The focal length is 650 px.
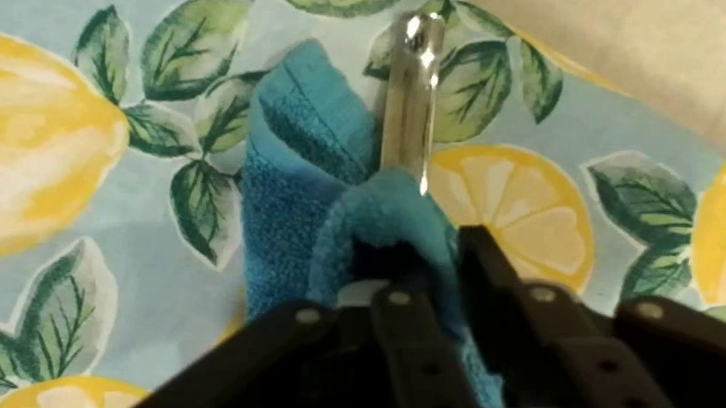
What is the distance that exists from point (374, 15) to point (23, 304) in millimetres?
144

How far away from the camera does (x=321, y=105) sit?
203 mm

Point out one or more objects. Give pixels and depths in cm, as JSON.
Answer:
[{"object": "towel", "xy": [287, 222], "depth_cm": 19.2}]

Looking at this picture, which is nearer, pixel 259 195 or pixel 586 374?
pixel 586 374

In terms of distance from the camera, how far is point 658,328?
11.9 centimetres

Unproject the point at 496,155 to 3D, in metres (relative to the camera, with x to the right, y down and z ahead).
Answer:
(0.045, -0.016, 0.220)

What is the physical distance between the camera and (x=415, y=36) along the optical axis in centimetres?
20.6

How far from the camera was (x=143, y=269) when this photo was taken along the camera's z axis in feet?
0.662

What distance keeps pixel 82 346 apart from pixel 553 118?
0.172 meters

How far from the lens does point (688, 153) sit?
234 mm

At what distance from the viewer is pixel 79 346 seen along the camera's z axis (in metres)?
0.201

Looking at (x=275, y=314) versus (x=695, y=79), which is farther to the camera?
(x=695, y=79)

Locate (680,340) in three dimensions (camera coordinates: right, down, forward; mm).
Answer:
(55, 24, 116)

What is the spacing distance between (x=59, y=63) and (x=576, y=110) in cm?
16.8

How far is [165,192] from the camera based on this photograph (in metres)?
0.201

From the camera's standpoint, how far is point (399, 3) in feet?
0.683

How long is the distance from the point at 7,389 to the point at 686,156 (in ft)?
0.787

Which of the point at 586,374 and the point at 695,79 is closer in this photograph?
the point at 586,374
